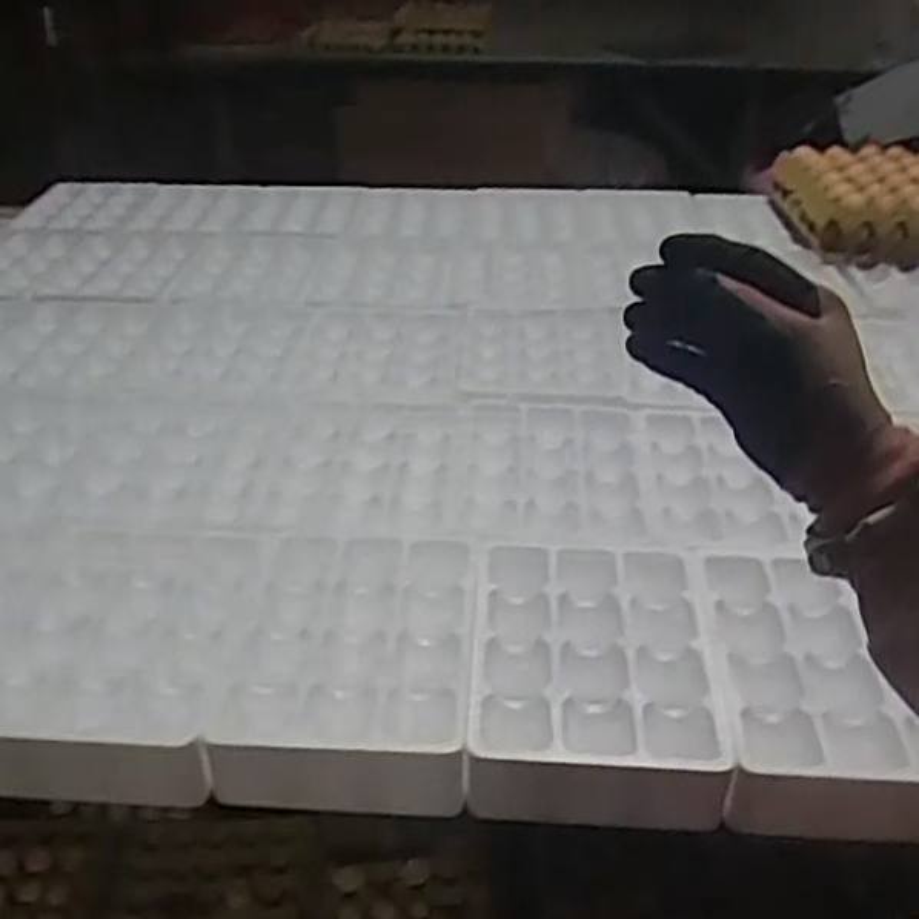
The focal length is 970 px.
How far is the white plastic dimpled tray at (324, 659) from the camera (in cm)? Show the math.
Opposite edges: (340, 540), (340, 811)
Real span: about 21.9 cm
Span in the image = 811 - 540 = 271 px
Depth = focal length * real span / span in the image = 970 * 21.9 / 271 = 78.4 cm
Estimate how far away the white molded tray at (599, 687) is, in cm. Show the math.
Opposite edges: (599, 549), (599, 825)
Real span: about 21.8 cm
Span in the image = 825 - 549 = 276 px
Depth = focal length * real span / span in the image = 970 * 21.8 / 276 = 76.6 cm
